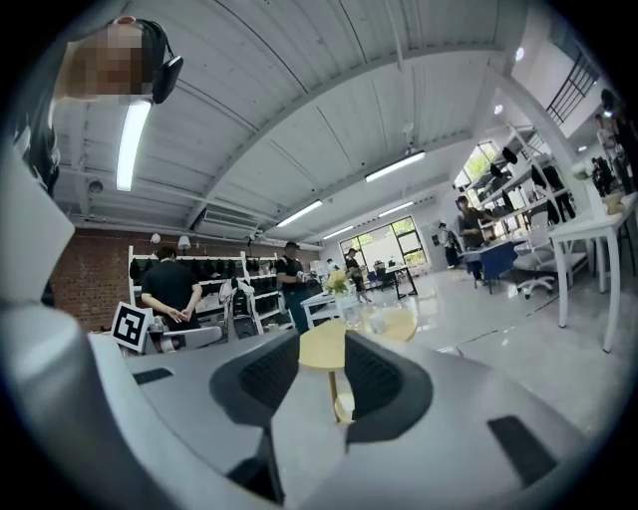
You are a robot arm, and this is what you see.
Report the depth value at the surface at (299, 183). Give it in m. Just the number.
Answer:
2.809
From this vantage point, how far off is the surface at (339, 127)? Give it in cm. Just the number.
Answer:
173.2
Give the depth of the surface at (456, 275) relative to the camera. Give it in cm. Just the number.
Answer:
333.1
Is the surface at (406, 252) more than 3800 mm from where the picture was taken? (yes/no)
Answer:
Yes
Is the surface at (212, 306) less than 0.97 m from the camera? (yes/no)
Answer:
No
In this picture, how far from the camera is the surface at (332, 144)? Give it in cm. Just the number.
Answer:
204.8
